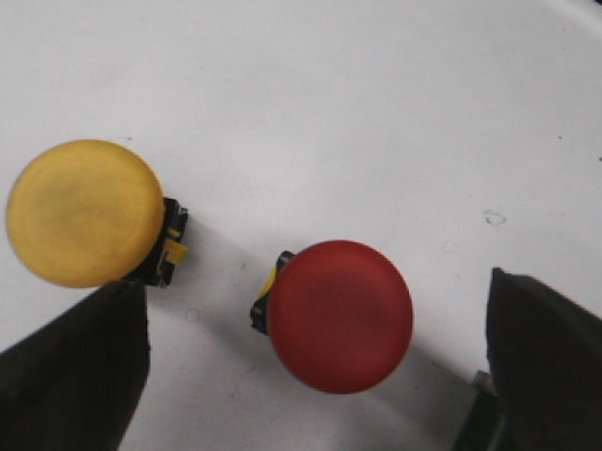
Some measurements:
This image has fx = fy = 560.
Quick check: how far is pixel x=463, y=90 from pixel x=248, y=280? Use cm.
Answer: 12.4
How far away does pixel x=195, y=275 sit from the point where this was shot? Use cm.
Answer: 22.0
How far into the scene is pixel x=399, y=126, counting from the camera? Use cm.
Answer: 23.7
